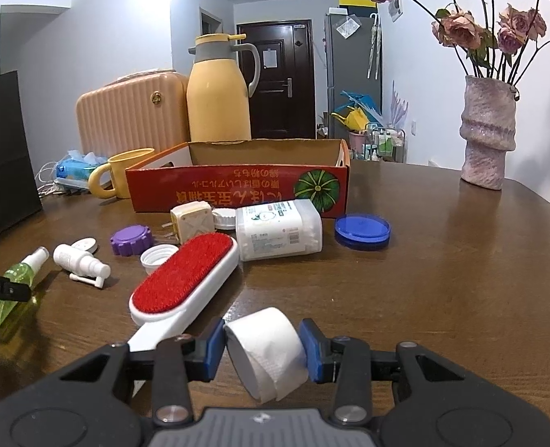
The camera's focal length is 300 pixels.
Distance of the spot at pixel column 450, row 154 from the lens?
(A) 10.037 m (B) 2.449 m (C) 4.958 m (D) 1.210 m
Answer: (D)
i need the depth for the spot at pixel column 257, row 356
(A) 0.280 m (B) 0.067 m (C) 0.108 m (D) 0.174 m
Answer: (C)
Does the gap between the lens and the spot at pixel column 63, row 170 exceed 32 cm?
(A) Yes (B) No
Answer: (A)
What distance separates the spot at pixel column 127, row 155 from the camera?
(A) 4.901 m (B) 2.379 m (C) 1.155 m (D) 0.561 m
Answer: (D)
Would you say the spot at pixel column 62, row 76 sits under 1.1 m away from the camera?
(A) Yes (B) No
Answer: (B)
